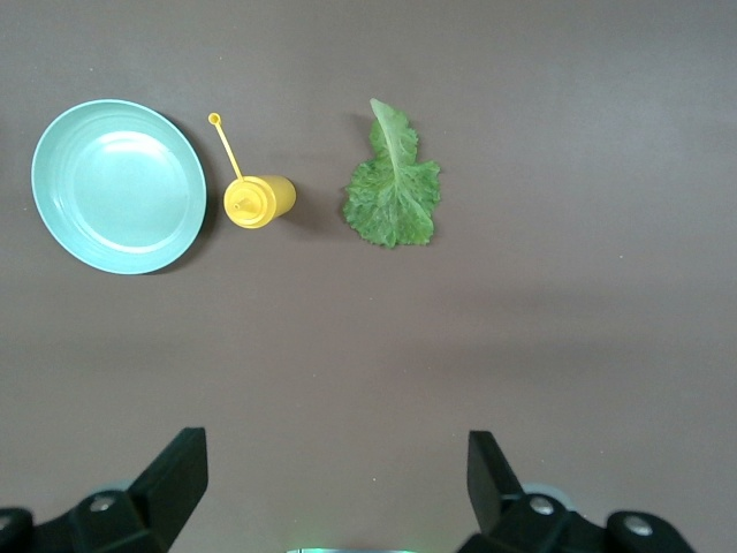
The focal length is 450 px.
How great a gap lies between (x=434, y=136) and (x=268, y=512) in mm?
560

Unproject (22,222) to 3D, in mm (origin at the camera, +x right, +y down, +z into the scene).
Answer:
(-426, -68, 539)

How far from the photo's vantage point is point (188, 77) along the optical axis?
507 millimetres

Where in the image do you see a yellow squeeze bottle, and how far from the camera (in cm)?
(260, 201), 39.3 cm

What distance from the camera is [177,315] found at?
0.568 m

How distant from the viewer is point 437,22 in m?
0.500

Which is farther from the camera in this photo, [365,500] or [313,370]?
[365,500]

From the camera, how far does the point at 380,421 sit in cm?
60.7

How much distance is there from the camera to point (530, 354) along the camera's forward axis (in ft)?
1.935

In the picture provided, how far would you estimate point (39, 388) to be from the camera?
1.924 feet

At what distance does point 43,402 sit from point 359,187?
51.0 centimetres

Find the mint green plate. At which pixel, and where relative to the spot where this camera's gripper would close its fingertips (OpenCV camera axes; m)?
[116,184], offset (-0.292, -0.171, 0.362)

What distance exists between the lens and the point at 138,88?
50.9 centimetres

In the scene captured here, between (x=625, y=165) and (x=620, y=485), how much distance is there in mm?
451

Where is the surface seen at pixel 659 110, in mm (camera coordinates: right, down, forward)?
(343, -201, 526)

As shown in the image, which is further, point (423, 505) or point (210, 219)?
point (423, 505)

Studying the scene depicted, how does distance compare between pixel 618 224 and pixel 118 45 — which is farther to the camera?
pixel 618 224

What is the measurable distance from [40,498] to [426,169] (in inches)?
27.29

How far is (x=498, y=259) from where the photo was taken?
561mm

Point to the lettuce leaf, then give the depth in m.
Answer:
[394,190], 0.521 m
